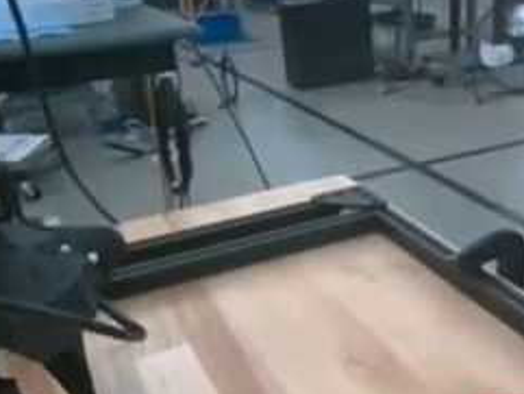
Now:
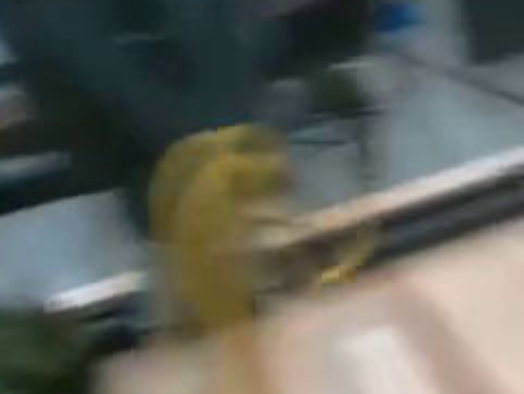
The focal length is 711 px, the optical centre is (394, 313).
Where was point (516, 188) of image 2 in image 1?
[326, 215]
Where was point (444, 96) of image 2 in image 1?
[268, 115]
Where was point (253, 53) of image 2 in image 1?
moved
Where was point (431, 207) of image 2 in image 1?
[237, 227]
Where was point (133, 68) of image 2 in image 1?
moved
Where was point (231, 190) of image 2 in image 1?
moved
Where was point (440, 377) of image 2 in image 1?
out of view
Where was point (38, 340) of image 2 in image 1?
out of view
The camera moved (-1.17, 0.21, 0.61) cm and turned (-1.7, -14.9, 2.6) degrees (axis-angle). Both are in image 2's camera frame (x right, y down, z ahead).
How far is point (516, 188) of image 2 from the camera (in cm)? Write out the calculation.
In image 1: (326, 215)
Lens distortion: small
With the camera's turn undone = (326, 215) rotated by (1.7, 14.9, -2.6) degrees = (507, 191)
Shift in x = 507 - 516 = -9 px, too small to triangulate
Estimated depth ≈ 71.4 cm
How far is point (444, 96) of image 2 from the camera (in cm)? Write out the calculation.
In image 1: (268, 115)
Lens distortion: small
With the camera's turn undone = (268, 115) rotated by (1.7, 14.9, -2.6) degrees = (445, 97)
Shift in x = 445 - 444 = 1 px, too small to triangulate
Estimated depth ≈ 404.3 cm
